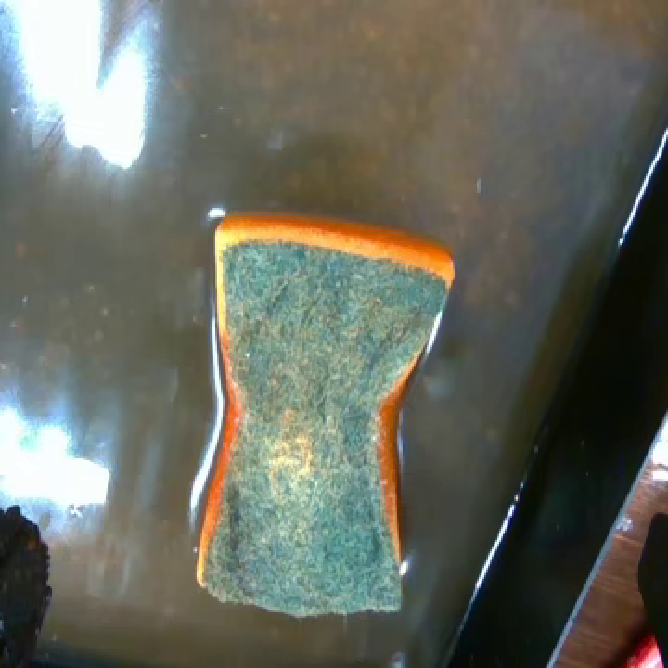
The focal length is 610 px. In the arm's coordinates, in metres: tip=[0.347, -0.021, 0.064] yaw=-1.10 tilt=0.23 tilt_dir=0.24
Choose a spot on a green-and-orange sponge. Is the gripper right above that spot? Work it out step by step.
Green-and-orange sponge: at (312, 436)
Going straight down, the gripper lands at: (330, 437)
Gap right in the image ≈ -0.004 m
Gap up in the image ≈ 0.000 m
Image right, in the arm's axes = (cos(yaw), sin(yaw)) = (cos(-1.10), sin(-1.10)) = (0.454, -0.891)
Image up, in the arm's axes = (-sin(yaw), cos(yaw)) = (0.891, 0.454)
Move = gap right · image right + gap up · image up = -0.004 · (0.454, -0.891) + 0.000 · (0.891, 0.454) = (-0.002, 0.004) m
New position = tip + move = (0.347, -0.021) + (-0.002, 0.004) = (0.345, -0.017) m
Distance to move = √((-0.002)² + 0.004²) = 0.004 m
Lined up (within 0.02 m)? 0.004 < 0.02, so yes
